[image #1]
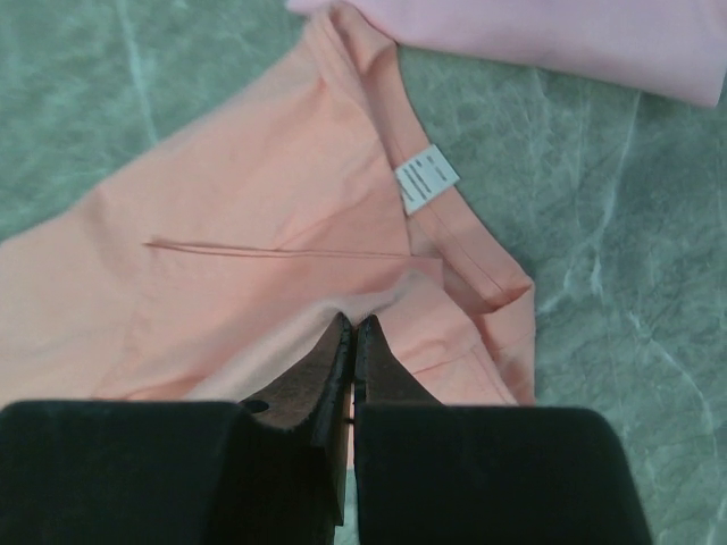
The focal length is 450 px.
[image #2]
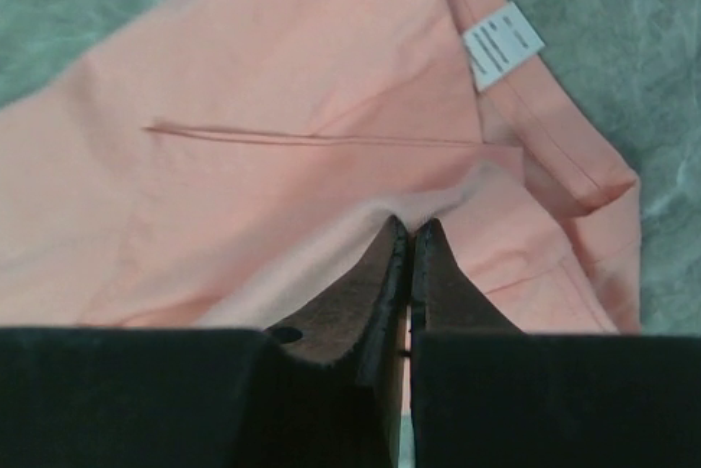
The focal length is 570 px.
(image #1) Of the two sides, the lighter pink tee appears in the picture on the left.
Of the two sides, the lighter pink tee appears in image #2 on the left.
